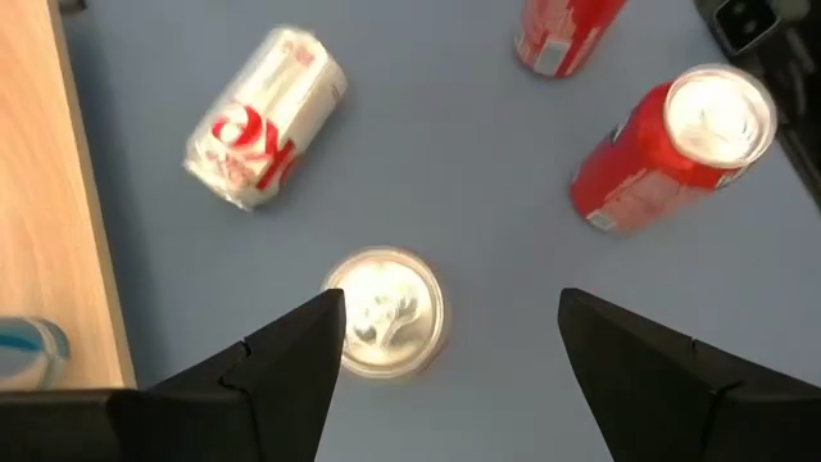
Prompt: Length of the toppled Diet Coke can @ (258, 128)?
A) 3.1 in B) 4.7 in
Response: B

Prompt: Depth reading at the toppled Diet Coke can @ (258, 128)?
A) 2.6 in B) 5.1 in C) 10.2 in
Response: C

